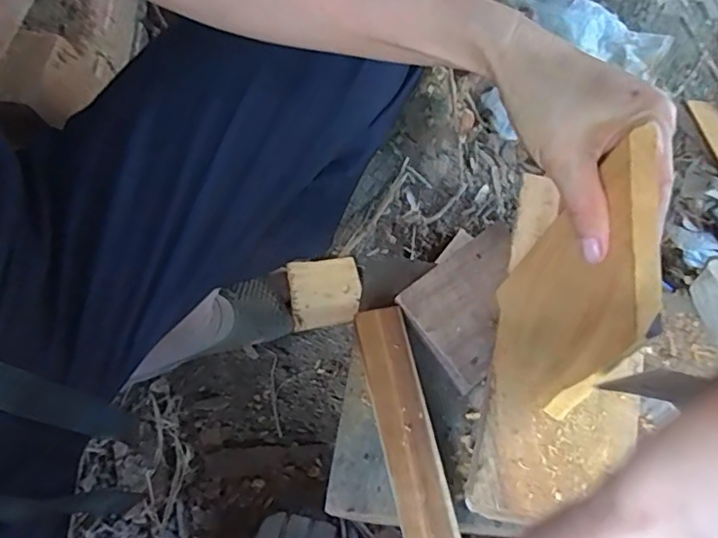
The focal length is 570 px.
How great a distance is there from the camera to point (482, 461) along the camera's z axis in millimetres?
403

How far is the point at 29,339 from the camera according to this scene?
0.368 m

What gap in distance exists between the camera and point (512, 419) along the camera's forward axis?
1.352 feet

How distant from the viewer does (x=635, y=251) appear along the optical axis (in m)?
0.286

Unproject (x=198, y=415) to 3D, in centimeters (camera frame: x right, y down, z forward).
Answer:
(-16.8, 15.6, 61.3)

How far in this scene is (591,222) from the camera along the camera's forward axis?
0.980ft

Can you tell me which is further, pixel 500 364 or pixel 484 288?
pixel 484 288

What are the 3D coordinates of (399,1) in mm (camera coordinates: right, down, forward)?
(22, -140, 304)

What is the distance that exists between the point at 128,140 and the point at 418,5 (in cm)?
21.7

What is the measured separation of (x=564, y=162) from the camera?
0.961ft

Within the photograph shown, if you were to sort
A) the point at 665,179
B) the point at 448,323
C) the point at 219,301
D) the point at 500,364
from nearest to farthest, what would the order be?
the point at 665,179
the point at 500,364
the point at 448,323
the point at 219,301

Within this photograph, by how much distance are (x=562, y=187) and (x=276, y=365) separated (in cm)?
41.9

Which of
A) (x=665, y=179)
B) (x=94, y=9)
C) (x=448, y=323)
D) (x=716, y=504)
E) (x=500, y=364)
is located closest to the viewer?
(x=716, y=504)

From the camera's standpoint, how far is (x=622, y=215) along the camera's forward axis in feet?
0.953

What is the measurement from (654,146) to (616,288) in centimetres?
8.2

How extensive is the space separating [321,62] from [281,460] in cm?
39.9

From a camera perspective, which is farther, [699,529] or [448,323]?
[448,323]

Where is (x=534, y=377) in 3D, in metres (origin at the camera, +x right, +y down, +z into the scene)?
(0.128, 0.079, 0.410)

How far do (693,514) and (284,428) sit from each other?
0.526m

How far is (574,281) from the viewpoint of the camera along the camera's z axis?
0.362m

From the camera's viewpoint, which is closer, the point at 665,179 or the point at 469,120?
the point at 665,179

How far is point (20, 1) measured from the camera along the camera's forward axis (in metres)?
0.533
